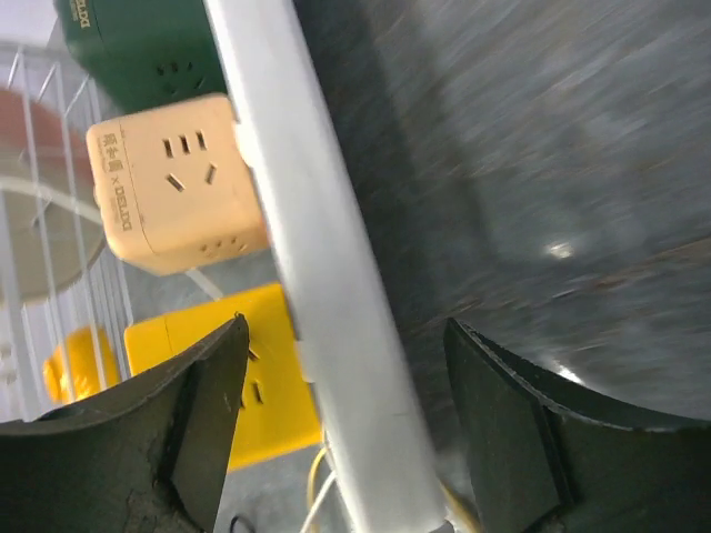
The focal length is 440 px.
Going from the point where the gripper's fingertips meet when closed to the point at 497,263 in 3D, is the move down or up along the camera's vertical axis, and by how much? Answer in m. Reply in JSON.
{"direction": "up", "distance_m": 0.022}

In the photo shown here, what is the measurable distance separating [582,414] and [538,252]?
0.281 feet

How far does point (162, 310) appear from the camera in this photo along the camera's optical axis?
0.413 metres

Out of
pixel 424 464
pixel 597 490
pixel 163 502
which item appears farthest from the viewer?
pixel 424 464

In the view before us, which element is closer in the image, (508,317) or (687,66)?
(687,66)

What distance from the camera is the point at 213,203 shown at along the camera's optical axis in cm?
16.7

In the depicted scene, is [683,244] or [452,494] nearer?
[683,244]

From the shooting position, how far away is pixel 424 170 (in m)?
0.175

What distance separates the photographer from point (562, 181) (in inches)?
5.41

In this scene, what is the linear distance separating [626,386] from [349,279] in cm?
9.1

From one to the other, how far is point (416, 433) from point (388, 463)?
13mm

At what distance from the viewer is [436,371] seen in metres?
0.184

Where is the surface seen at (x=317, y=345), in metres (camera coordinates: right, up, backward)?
(-0.012, -0.025, -0.139)

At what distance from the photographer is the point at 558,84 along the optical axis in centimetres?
13.5

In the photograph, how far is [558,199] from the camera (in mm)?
139

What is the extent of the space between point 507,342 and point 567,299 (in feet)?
0.092

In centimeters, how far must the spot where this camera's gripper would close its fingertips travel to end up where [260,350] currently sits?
3.5

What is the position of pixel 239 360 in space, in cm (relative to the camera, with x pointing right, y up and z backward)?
(-3.5, -2.8, -13.2)

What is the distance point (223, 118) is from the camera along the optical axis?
0.577ft

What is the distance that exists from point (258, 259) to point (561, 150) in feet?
0.625

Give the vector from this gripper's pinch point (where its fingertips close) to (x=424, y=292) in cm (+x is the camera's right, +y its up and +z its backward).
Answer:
(3.2, 1.0, -3.4)

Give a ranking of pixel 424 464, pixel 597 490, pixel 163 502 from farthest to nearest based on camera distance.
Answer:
pixel 424 464 > pixel 163 502 > pixel 597 490

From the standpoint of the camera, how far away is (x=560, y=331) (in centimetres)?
14.4

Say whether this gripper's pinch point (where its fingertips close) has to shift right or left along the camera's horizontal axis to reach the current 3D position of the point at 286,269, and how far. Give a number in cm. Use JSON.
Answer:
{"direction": "left", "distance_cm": 2.0}

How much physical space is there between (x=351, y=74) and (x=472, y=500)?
0.192 meters

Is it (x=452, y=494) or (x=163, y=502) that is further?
(x=452, y=494)

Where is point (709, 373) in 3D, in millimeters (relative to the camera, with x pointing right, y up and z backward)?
(96, -29, -116)
